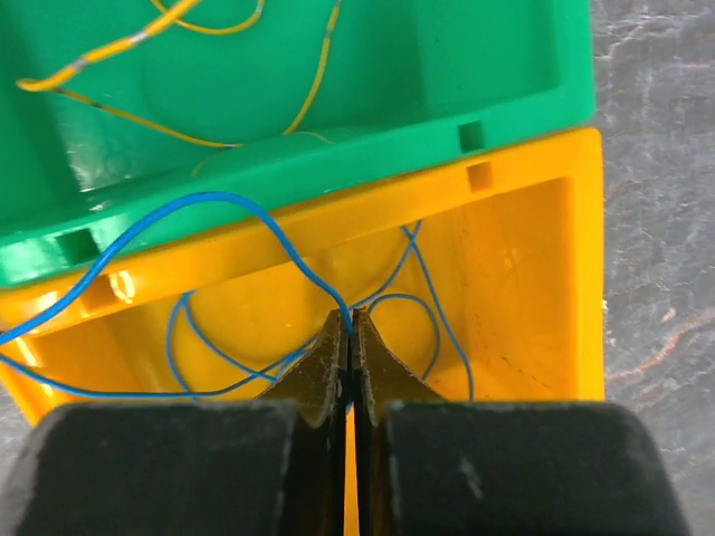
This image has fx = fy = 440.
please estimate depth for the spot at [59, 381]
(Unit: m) Approx. 0.127 metres
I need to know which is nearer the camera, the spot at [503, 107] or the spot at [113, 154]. The spot at [503, 107]
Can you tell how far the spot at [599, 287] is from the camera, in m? Approx. 0.123 metres
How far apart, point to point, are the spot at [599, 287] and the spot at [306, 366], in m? Approx. 0.085 metres
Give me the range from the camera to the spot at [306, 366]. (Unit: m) Approx. 0.097 metres
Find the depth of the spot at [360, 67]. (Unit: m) Approx. 0.162 metres
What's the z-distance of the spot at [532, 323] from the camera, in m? Approx. 0.147 metres
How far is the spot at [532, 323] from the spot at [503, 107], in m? Approx. 0.076 metres
